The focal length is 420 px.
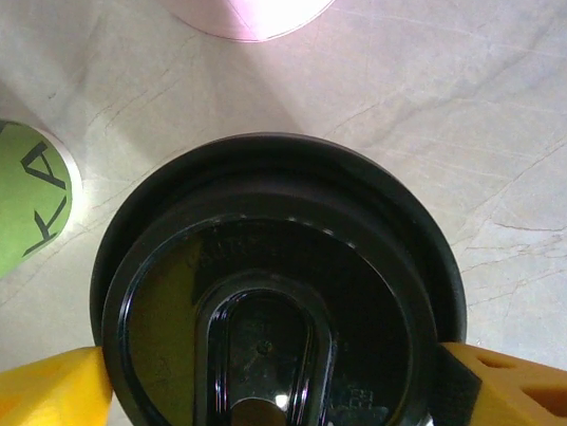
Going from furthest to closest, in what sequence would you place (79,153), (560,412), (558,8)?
1. (79,153)
2. (558,8)
3. (560,412)

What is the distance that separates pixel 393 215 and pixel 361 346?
0.095ft

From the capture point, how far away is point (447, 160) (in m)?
0.194

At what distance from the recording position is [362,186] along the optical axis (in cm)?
9.2

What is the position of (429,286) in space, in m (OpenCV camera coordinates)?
(0.033, 0.017, 0.097)

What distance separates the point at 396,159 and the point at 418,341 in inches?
4.83

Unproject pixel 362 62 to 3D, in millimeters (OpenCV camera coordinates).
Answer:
(35, -67, 186)

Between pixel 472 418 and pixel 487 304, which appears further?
pixel 487 304

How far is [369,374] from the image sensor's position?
8.9cm

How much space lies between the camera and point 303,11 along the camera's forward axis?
174mm

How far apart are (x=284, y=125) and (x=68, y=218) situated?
115 millimetres

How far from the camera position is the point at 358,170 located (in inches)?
3.54

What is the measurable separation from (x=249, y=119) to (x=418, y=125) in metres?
0.077

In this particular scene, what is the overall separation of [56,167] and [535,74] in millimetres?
216

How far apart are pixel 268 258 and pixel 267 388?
0.030 m

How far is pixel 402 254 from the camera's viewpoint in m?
0.086

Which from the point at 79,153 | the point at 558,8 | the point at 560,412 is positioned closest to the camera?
the point at 560,412

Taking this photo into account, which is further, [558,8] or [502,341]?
[502,341]

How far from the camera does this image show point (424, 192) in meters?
0.197

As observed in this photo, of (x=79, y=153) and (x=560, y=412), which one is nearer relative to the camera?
(x=560, y=412)

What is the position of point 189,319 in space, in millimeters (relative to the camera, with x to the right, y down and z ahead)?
(-21, 23, 90)

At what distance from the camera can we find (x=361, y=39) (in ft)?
0.604

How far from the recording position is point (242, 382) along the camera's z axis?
9.1cm
